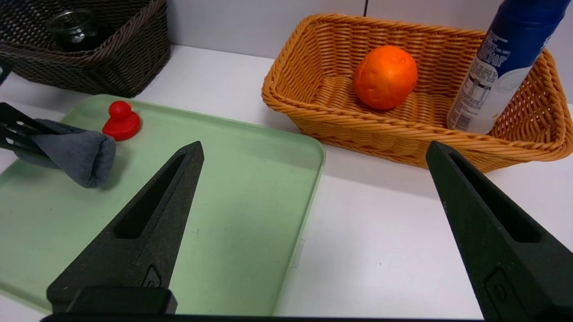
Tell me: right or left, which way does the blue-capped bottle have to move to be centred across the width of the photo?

left

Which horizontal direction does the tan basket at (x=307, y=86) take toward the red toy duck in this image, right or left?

left

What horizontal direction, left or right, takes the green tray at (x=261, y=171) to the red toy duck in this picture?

left

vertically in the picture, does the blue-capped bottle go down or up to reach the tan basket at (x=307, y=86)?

down

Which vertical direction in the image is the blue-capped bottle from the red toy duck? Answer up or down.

up

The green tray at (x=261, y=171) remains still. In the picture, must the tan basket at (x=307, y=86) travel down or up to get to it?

down

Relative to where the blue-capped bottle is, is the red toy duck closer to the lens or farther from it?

farther

